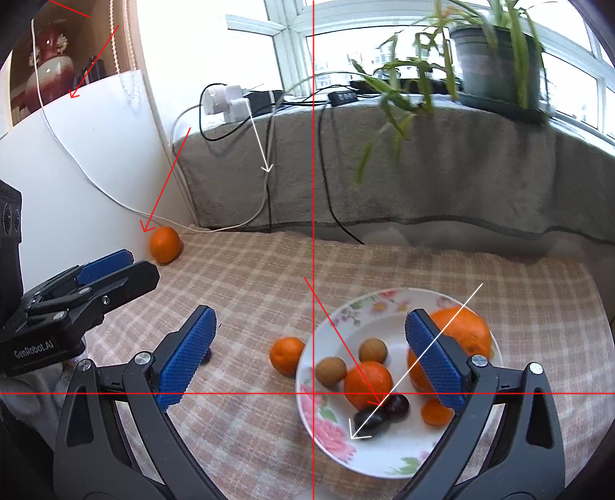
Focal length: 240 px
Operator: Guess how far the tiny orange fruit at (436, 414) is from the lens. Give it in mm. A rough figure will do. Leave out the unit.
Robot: 126
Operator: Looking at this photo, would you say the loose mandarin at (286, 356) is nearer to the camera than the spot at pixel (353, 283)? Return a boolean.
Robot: true
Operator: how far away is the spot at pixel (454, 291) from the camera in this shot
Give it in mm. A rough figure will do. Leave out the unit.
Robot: 242
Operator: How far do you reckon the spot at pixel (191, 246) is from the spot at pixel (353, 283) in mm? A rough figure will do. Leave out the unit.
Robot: 328
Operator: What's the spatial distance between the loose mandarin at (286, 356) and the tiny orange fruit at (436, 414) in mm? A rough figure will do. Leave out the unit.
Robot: 138
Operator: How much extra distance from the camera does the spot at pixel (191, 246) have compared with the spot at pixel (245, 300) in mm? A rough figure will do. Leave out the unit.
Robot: 138
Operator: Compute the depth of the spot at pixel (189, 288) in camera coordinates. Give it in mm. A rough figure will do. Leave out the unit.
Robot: 332
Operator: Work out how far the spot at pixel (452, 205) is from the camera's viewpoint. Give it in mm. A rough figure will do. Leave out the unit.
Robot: 279
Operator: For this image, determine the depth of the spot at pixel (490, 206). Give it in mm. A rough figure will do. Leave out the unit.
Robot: 236
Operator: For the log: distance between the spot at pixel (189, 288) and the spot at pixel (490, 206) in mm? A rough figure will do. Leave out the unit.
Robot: 446
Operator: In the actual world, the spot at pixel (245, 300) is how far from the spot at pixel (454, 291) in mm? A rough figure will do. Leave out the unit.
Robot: 263
